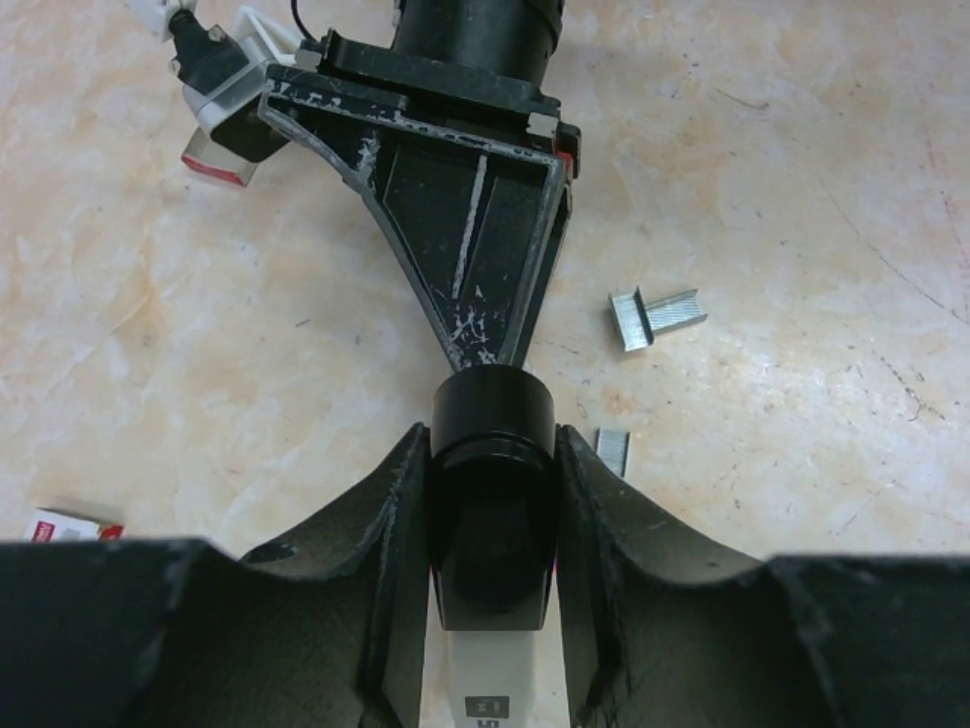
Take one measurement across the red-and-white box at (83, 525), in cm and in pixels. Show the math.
Actual size ≈ 4.0 cm
Endpoints: (29, 525), (122, 525)
Size in the image = 122 − 29 = 93 px
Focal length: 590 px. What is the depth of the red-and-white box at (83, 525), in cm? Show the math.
Depth = focal length × actual size ÷ size in the image = 590 × 4.0 ÷ 93 = 25.4 cm
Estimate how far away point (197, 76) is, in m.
0.221
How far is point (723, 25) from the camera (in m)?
0.298
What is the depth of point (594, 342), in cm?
26.2
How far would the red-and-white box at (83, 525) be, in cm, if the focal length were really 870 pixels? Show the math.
Depth = focal length × actual size ÷ size in the image = 870 × 4.0 ÷ 93 = 37.4 cm
